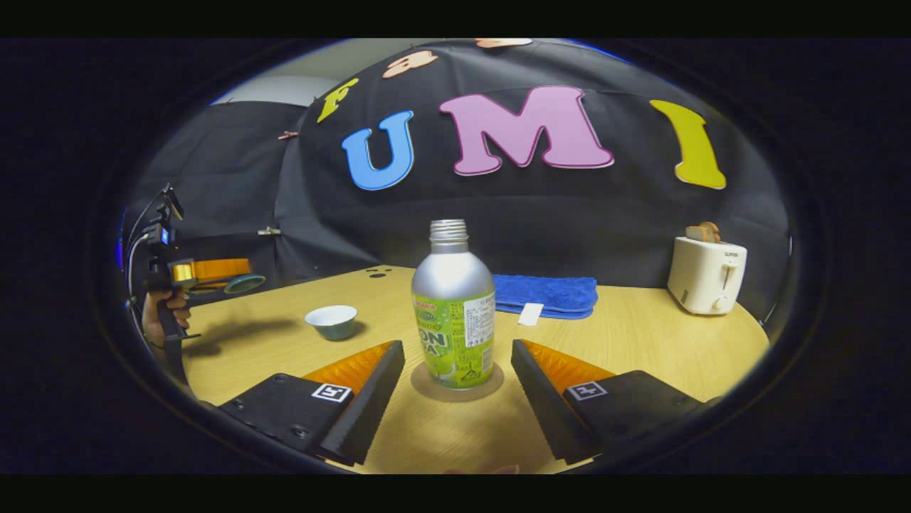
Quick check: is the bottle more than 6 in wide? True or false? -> false
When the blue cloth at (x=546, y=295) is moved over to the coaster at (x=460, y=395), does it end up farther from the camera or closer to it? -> closer
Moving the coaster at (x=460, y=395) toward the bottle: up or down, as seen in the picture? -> up
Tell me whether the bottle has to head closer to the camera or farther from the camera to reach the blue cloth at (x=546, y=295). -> farther
